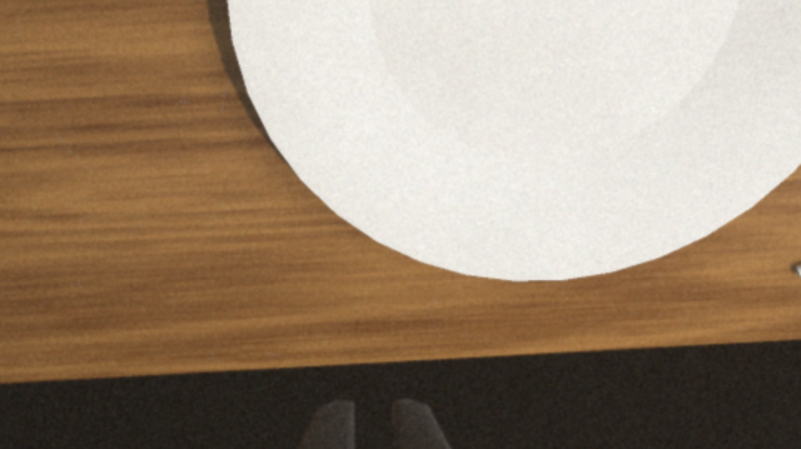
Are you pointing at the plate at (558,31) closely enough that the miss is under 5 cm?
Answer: No.
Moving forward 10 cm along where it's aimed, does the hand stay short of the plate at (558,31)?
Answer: Yes.
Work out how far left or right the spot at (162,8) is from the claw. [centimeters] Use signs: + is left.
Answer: +8.3
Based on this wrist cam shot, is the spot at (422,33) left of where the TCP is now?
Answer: No.
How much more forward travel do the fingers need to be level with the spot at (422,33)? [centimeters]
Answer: 25.2
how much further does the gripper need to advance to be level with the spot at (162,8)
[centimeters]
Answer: 25.8
